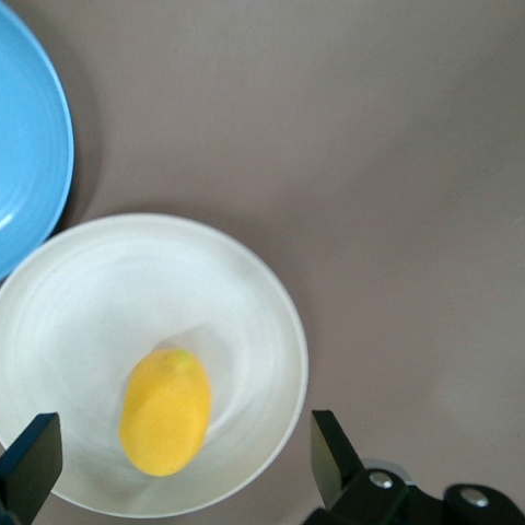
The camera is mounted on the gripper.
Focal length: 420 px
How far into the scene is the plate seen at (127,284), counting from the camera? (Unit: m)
Somewhere near 0.285 m.
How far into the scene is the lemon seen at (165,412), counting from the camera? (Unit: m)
Somewhere near 0.252 m.
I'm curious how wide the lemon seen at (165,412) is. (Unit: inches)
Maybe 2.1 in.
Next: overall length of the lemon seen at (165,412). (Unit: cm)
I'd say 7.8 cm.
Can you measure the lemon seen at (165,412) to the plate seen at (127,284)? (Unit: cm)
~8.7 cm
